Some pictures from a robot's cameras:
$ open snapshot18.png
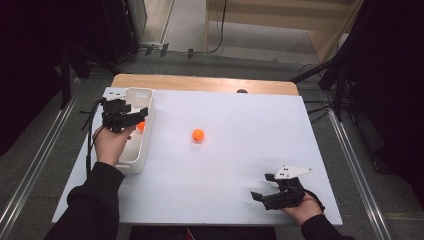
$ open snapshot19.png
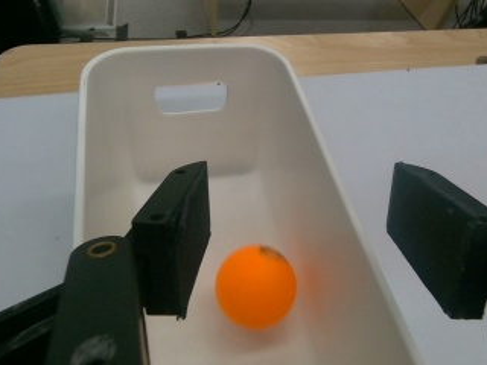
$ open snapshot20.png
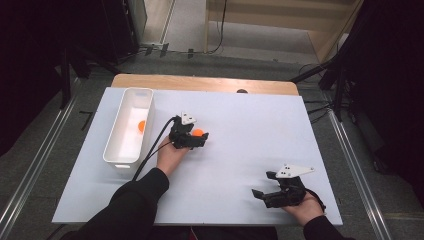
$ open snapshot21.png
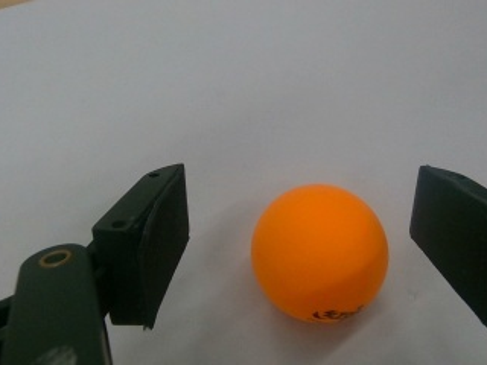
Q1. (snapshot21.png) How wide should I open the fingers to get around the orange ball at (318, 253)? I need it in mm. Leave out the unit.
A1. 37

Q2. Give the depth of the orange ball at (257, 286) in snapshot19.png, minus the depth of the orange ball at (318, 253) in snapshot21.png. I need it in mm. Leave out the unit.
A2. 75

